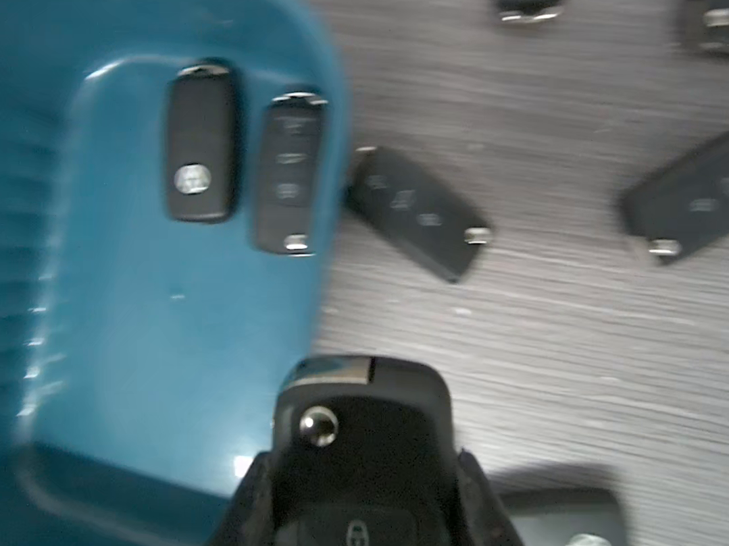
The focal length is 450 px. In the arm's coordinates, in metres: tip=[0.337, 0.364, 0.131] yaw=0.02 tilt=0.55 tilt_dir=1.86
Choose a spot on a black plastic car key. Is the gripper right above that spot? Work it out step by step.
Black plastic car key: pixel (362, 416)
Going straight down, the gripper lands at: (382, 474)
Offset right in the image ≈ -0.001 m
Offset up in the image ≈ 0.017 m
Image right, in the arm's axes = (cos(yaw), sin(yaw)) = (cos(0.02), sin(0.02)) = (1.000, 0.020)
Image up, in the arm's axes = (-sin(yaw), cos(yaw)) = (-0.020, 1.000)
Move = offset right * image right + offset up * image up = -0.001 * (1.000, 0.020) + 0.017 * (-0.020, 1.000) = (-0.001, 0.017) m
Goal = tip + move = (0.337, 0.364) + (-0.001, 0.017) = (0.336, 0.381) m
Length of the move = sqrt((-0.001)^2 + 0.017^2) = 0.017 m
Lined up (within 0.02 m)? 0.017 < 0.02, so yes
